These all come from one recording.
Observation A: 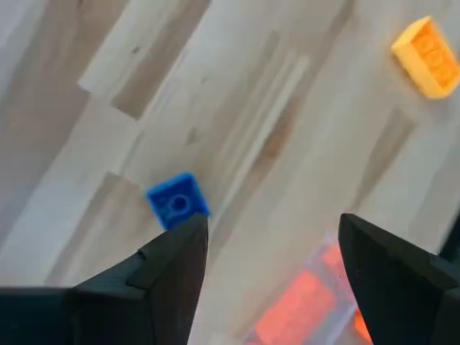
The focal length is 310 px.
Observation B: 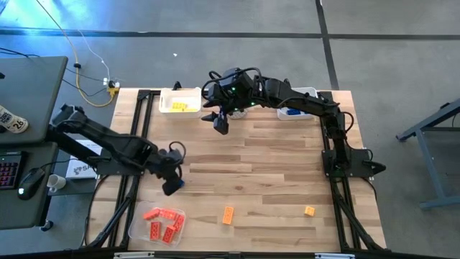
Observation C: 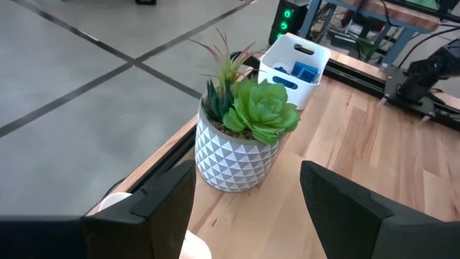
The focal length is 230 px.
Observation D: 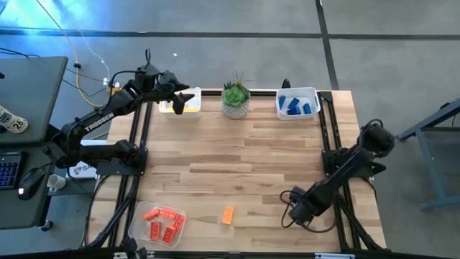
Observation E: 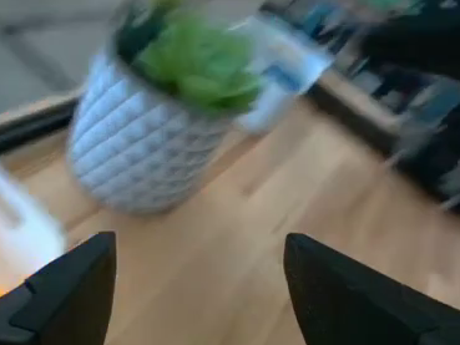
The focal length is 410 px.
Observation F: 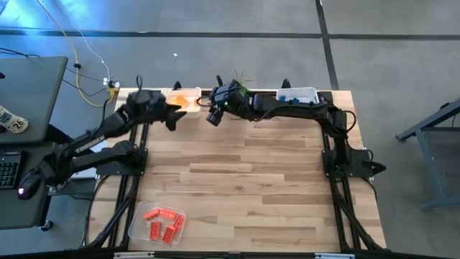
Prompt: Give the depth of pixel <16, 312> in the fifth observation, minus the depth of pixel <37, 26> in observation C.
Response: -220.8 cm.

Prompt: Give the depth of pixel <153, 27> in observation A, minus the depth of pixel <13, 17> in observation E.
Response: -180.6 cm.

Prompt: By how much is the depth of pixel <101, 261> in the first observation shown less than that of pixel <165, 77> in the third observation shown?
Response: 179.4 cm.

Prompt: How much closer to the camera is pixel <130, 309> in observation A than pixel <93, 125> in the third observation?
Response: 149.4 cm.

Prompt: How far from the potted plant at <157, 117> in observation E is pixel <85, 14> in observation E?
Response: 244.7 cm.

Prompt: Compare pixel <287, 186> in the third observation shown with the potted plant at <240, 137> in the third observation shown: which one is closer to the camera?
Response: The potted plant at <240, 137> in the third observation shown.

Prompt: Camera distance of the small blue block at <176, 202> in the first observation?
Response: 21.6 cm.

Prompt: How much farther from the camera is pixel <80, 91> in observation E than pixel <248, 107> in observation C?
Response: 14.6 cm.

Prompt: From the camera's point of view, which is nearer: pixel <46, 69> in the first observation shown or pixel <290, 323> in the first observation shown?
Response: Pixel <46, 69> in the first observation shown.

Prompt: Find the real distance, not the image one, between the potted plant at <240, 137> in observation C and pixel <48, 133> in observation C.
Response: 163.0 cm.

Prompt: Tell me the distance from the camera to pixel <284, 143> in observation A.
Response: 24.9 cm.

